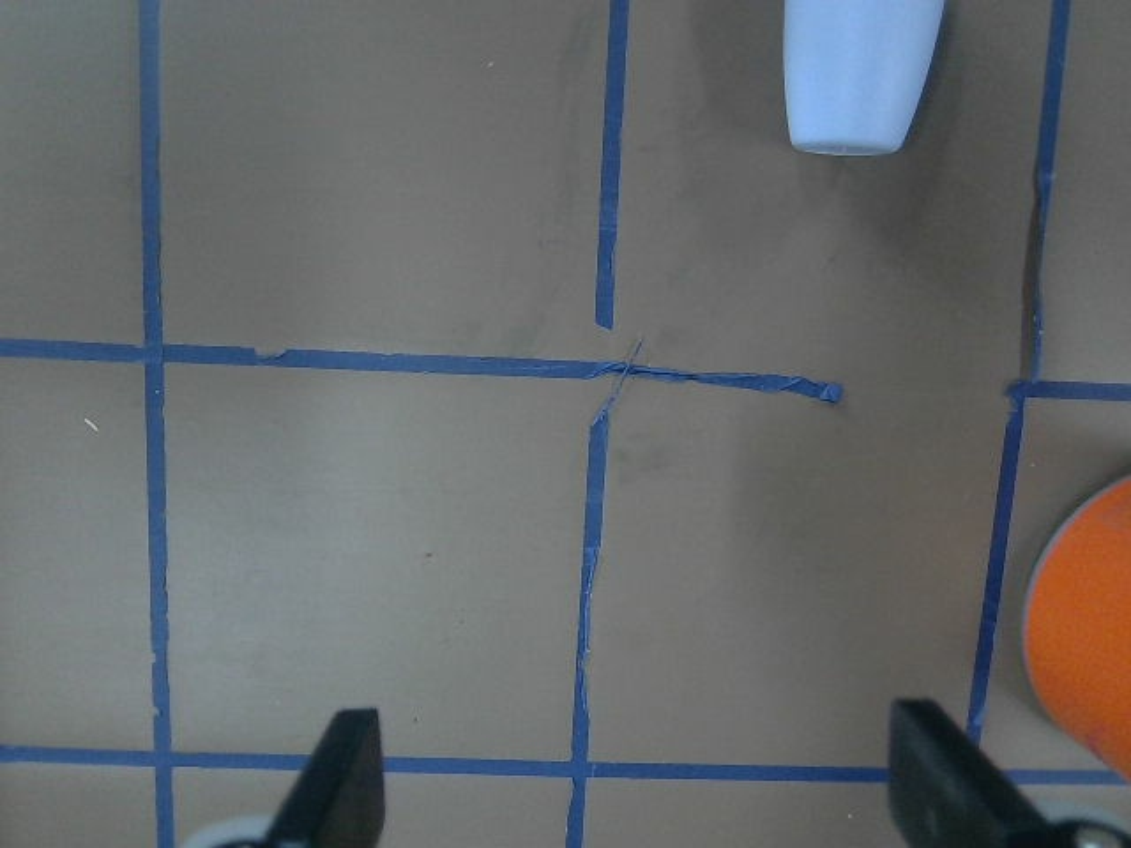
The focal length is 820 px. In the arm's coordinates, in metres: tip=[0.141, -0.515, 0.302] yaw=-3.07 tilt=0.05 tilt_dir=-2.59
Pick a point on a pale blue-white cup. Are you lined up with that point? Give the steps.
Pale blue-white cup: at (857, 53)
Spot straight below the gripper: (572, 485)
Gap right in the picture: about 0.134 m
Gap up in the picture: about 0.207 m
Picture right, in the arm's axes = (cos(yaw), sin(yaw)) = (cos(-3.07), sin(-3.07)) = (-0.997, -0.072)
Picture up, in the arm's axes = (-sin(yaw), cos(yaw)) = (0.072, -0.997)
Move = gap right * picture right + gap up * picture up = 0.134 * (-0.997, -0.072) + 0.207 * (0.072, -0.997) = (-0.119, -0.216) m
New position = tip + move = (0.141, -0.515) + (-0.119, -0.216) = (0.022, -0.731) m
Length of the move = sqrt((-0.119)^2 + (-0.216)^2) = 0.247 m
Lined up (within 0.02 m)? 0.247 >= 0.02, so no
